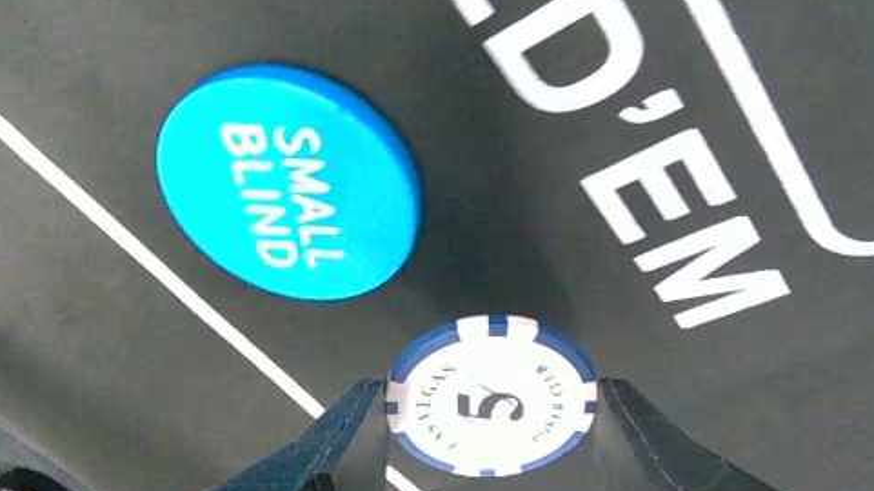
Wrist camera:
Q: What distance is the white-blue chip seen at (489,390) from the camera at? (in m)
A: Around 0.147 m.
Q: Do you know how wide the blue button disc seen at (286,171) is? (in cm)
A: Around 4.9 cm.
